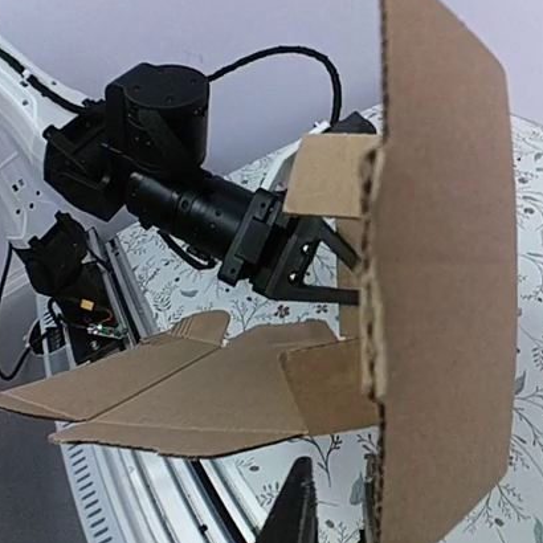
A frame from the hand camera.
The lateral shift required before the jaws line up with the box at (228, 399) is 4.8 centimetres left.
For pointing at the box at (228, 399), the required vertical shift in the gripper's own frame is down.
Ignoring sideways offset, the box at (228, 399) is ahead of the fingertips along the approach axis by 8.4 centimetres.
